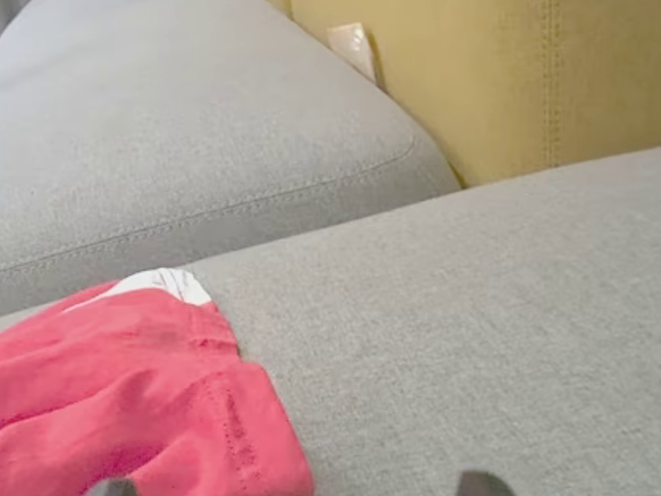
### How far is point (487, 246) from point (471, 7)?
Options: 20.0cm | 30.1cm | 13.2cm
30.1cm

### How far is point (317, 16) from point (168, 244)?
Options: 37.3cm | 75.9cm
75.9cm

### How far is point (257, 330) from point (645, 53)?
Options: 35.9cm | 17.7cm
35.9cm

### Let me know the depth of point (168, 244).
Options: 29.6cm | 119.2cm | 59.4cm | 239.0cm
59.4cm

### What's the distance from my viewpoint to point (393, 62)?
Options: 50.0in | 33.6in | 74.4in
33.6in

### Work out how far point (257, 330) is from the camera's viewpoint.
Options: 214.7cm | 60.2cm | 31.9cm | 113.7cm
31.9cm

